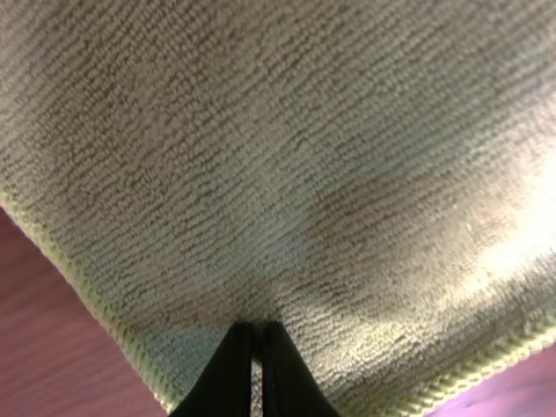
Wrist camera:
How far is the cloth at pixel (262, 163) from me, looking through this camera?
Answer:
7.8 centimetres
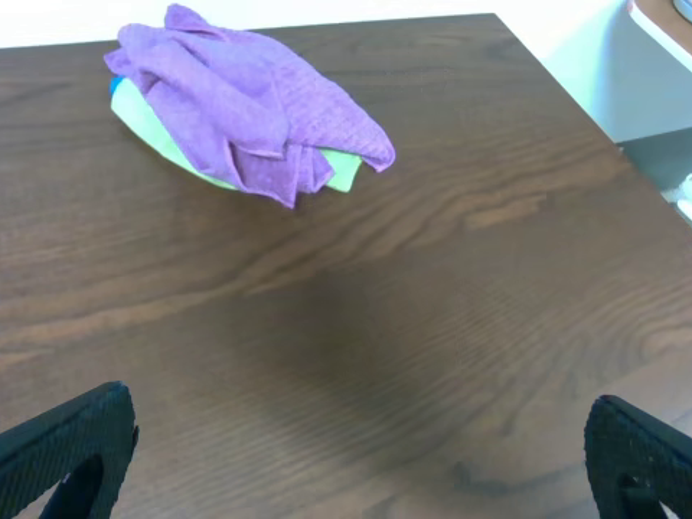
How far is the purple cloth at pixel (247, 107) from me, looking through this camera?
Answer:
37.0 centimetres
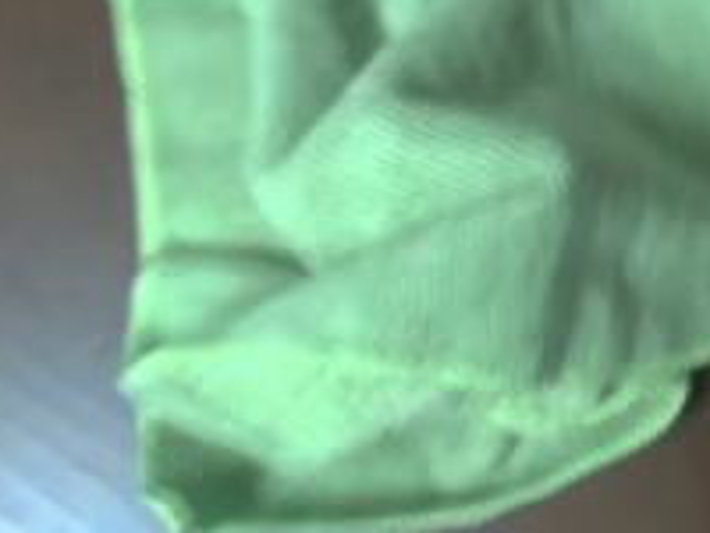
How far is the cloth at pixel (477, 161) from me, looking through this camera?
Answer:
28.9 centimetres
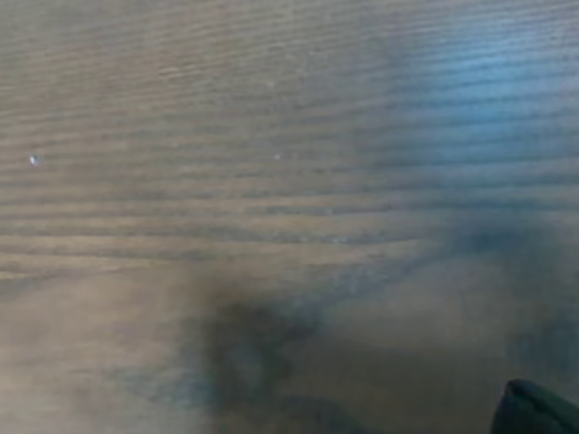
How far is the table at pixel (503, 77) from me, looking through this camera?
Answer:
19.6 centimetres
